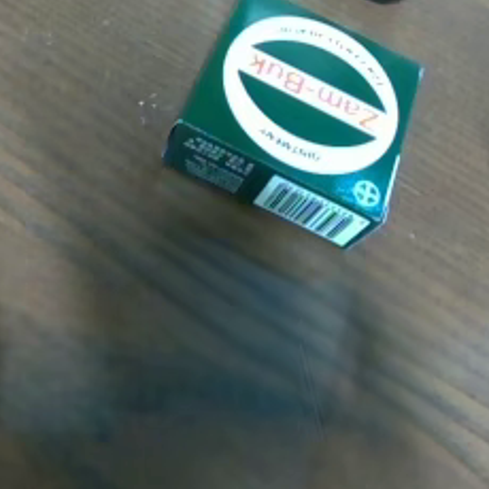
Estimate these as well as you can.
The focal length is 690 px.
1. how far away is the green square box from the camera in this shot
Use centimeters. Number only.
20.0
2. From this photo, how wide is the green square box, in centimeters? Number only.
6.3
